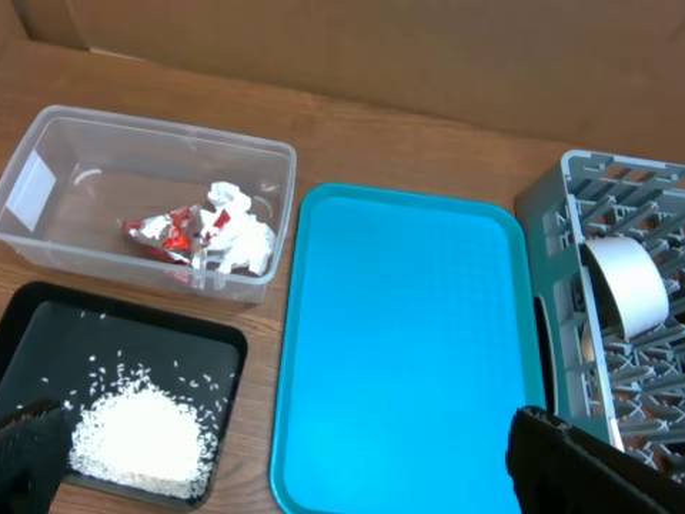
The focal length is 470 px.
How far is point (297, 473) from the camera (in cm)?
48.8
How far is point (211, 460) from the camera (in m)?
0.48
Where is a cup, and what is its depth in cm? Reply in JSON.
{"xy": [628, 290], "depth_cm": 47.1}
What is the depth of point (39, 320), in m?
0.53
